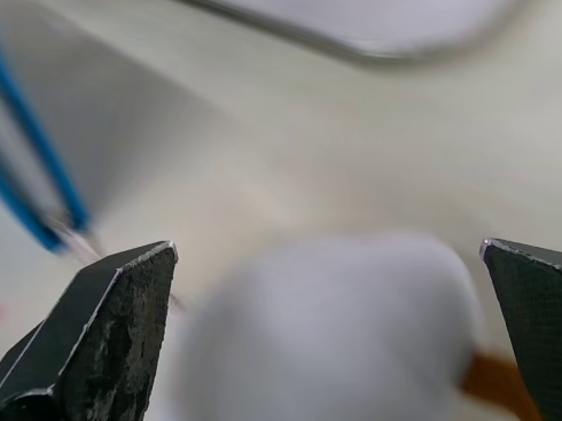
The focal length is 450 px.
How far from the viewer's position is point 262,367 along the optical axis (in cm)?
10.6

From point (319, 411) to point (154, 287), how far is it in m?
0.05

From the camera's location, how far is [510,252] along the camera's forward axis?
88mm

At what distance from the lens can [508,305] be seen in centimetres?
9.0

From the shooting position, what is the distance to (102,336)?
0.06m

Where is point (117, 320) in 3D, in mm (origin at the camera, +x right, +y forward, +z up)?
(-25, 68, -17)

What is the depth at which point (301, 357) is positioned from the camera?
10.6cm

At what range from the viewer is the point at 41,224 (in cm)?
16.8

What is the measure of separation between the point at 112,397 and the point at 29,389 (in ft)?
0.05

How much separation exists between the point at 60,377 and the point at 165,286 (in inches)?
1.64

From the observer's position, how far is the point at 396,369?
0.342ft

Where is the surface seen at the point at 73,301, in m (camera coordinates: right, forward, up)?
(-0.030, 0.065, -0.013)

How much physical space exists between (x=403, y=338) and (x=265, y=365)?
0.113 ft

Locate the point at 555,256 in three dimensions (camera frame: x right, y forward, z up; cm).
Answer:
(4.9, 7.8, -0.8)

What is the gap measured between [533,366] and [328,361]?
0.04 metres

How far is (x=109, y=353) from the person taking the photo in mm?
65

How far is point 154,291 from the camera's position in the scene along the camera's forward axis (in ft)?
0.29
